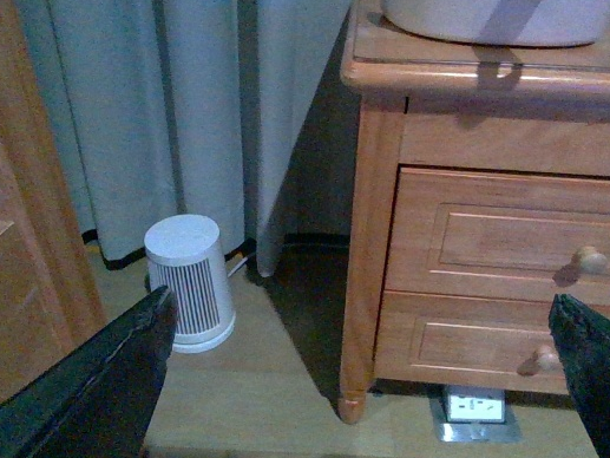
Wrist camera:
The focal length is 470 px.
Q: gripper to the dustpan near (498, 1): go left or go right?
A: Right.
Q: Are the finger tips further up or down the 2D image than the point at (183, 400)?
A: Up.
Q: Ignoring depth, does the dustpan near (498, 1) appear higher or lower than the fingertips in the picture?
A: Higher.
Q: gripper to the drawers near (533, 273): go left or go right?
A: Right.
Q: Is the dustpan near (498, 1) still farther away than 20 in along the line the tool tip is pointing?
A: No.
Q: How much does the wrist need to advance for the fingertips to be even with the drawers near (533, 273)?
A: Approximately 28.0 cm.
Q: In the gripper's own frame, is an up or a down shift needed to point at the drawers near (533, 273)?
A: Down.
